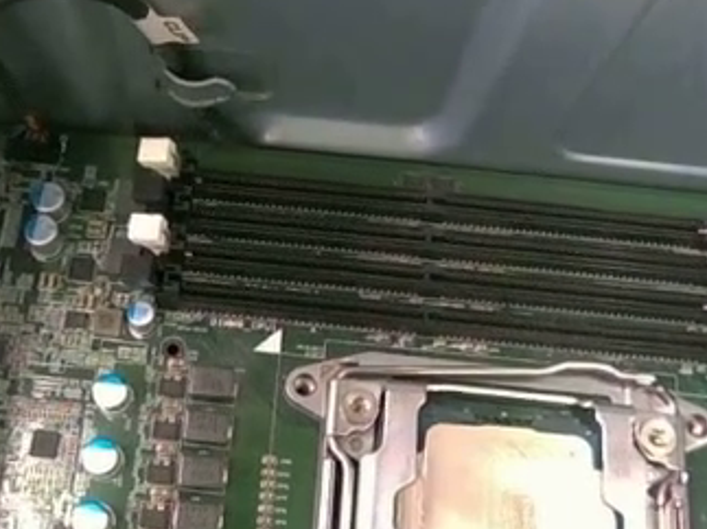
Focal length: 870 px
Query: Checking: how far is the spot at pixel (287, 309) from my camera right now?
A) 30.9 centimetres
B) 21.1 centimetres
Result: B
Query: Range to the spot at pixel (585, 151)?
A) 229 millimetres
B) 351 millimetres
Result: A
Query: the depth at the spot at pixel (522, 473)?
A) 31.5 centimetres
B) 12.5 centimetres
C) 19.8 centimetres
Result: C
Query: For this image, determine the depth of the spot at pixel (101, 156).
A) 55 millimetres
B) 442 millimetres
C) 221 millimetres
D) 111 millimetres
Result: C
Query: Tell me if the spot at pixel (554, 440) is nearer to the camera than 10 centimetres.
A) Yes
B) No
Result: B
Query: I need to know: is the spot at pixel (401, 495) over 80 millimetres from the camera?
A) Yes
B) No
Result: A
